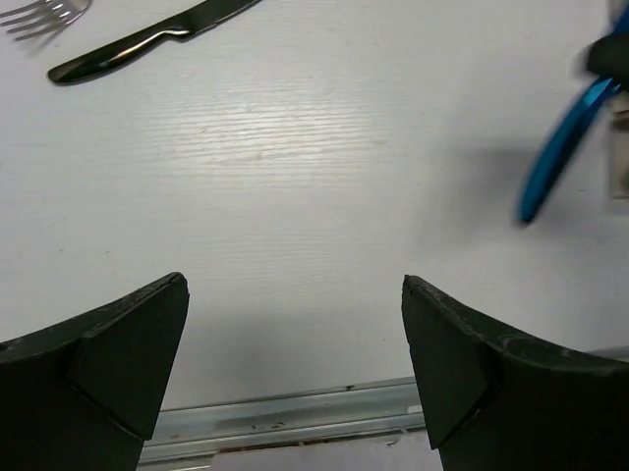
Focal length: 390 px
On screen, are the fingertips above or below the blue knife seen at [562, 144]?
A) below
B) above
A) below
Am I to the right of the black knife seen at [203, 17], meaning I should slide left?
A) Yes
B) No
A) Yes
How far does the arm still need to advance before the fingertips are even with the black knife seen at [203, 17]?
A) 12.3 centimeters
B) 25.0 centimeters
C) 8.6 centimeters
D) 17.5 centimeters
B) 25.0 centimeters
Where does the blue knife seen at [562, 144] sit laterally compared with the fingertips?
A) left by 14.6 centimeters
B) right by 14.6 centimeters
B) right by 14.6 centimeters
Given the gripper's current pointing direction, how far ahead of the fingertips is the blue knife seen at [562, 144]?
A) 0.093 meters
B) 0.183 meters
A) 0.093 meters
